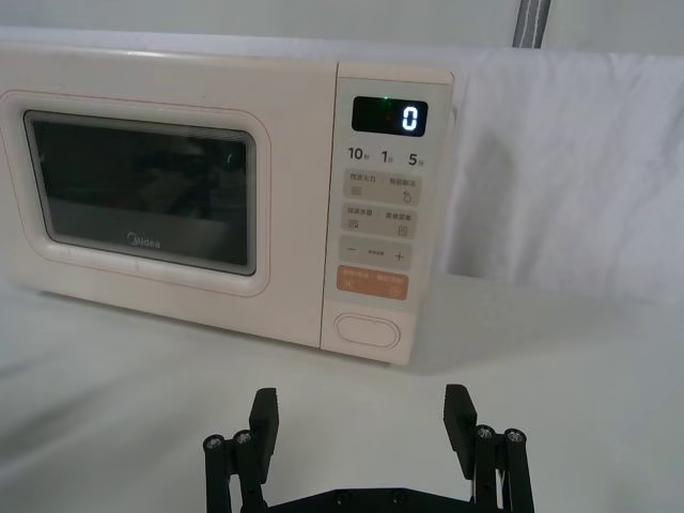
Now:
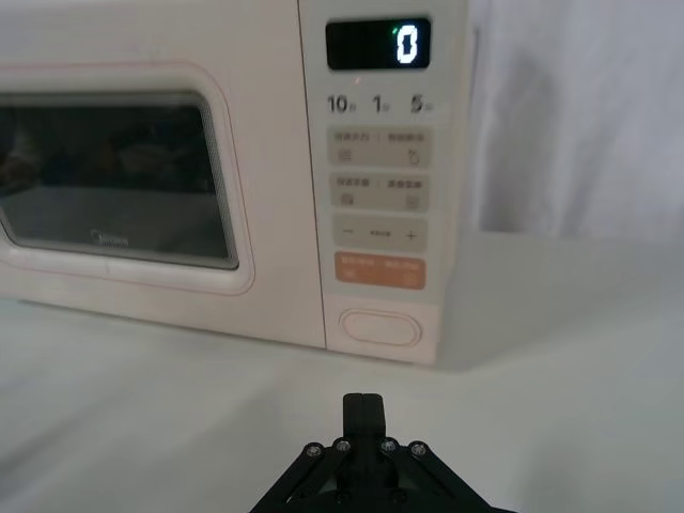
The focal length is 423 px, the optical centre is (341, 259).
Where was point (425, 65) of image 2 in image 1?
[421, 135]
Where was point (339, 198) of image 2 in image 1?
[347, 222]
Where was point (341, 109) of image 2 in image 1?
[357, 157]
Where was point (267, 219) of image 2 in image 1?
[287, 235]
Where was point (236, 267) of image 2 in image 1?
[253, 273]
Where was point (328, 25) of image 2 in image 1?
[355, 98]
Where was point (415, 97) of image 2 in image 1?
[412, 155]
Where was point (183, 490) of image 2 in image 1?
[201, 444]
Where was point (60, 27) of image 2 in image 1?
[149, 74]
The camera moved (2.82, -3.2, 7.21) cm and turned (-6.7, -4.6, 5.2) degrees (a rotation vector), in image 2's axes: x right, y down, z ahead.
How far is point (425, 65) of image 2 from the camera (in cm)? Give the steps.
Same point in image 1: (421, 135)
Lens distortion: small
Corrected for the turn = (421, 135) rotated by (6.7, 4.6, -5.2) degrees = (446, 67)
Parallax in x = 446 - 425 = 21 px
Pixels from centre = 446 - 341 = 105 px
Depth = (focal length * move right - pixels from centre * move ahead) / parallax = (423 * 2.82 - 105 * 7.21) / 21 = (1192.86 - 757.05) / 21 = 435.81 / 21 = 20.8 cm
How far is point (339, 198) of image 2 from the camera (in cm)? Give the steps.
Same point in image 1: (347, 222)
Lens distortion: small
Corrected for the turn = (347, 222) rotated by (6.7, 4.6, -5.2) degrees = (376, 169)
Parallax in x = 376 - 339 = 37 px
Pixels from centre = 376 - 341 = 35 px
Depth = (focal length * move right - pixels from centre * move ahead) / parallax = (423 * 2.82 - 35 * 7.21) / 37 = (1192.86 - 252.35) / 37 = 940.51 / 37 = 25.4 cm
